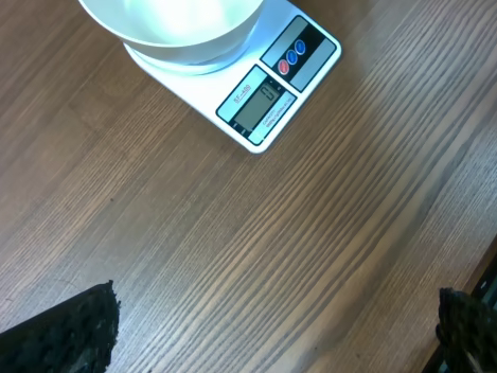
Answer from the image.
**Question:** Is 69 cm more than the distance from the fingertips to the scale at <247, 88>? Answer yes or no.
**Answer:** Yes

